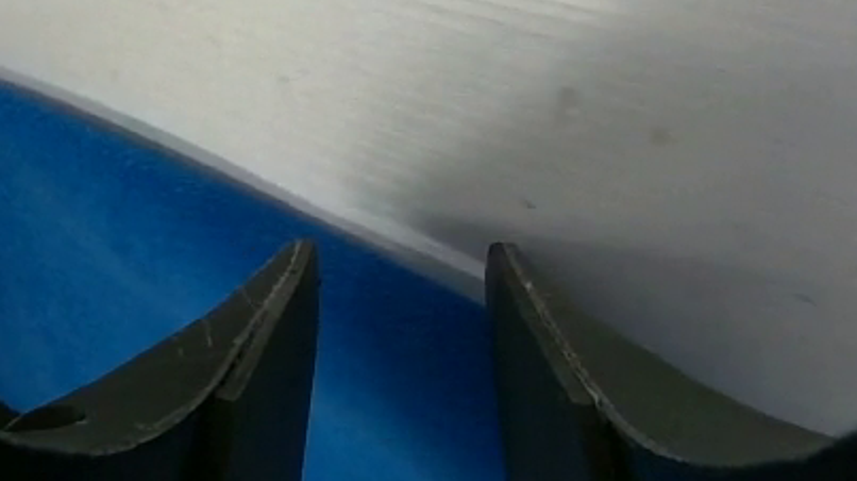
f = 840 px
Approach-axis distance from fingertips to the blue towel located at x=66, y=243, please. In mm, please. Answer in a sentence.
To be level with the blue towel located at x=66, y=243, the gripper must still advance 39 mm.
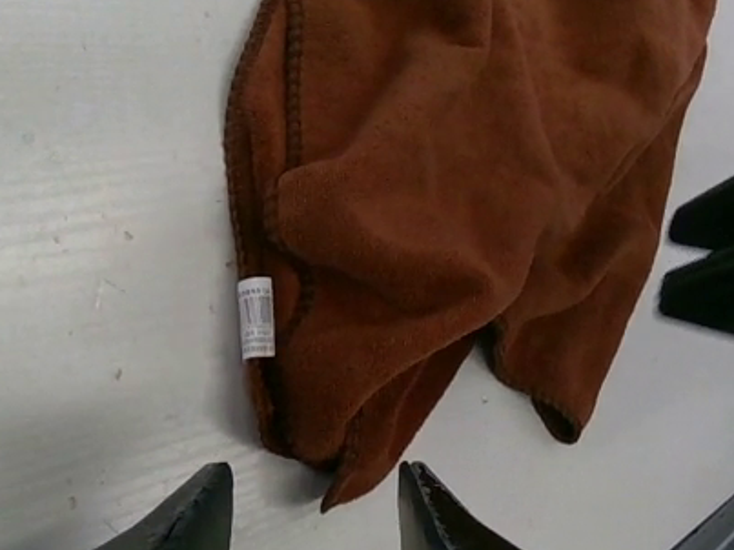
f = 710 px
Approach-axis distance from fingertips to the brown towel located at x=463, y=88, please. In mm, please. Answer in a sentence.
To be level with the brown towel located at x=463, y=88, the gripper must still advance 152 mm.
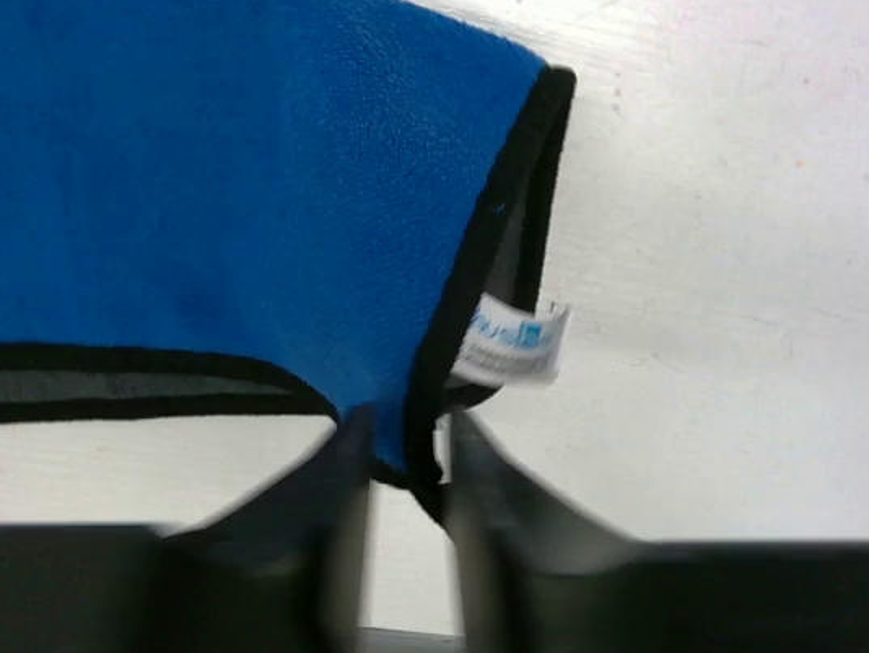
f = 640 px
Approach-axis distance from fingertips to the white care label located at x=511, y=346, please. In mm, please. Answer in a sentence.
To be level with the white care label located at x=511, y=346, the gripper must still advance 27 mm.
